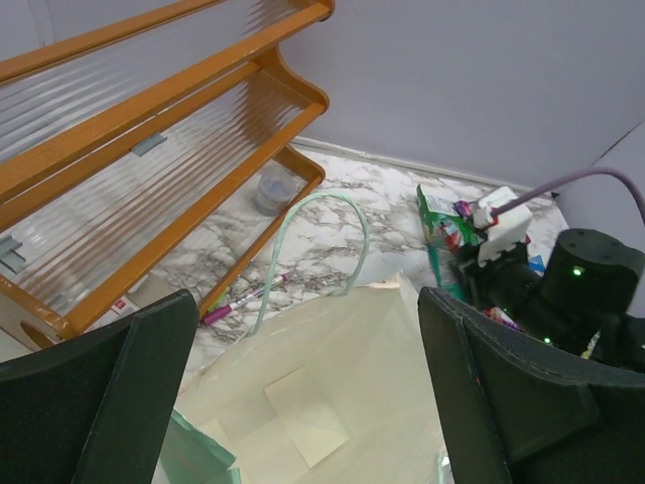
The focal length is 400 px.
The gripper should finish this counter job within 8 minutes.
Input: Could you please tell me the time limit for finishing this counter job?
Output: 8 minutes
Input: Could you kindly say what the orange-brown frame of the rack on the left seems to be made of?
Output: The frame seems to be made of wood.
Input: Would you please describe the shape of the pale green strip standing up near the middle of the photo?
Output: It is a curved arch, like an upside-down U.
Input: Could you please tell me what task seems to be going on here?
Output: It looks like items on the counter are being packed into or unpacked from an open bag.
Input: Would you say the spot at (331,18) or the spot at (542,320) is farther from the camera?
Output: The spot at (331,18).
